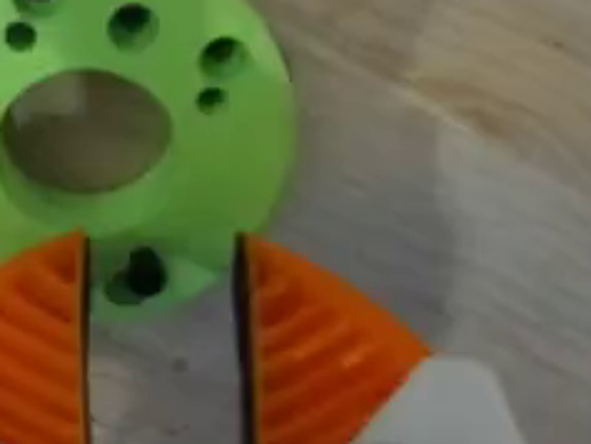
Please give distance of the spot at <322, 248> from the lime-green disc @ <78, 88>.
7.5 cm
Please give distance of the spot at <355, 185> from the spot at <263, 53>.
5.4 cm
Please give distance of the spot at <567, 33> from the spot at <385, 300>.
7.8 cm
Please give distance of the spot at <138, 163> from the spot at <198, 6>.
4.5 cm
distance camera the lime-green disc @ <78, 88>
19.5 cm
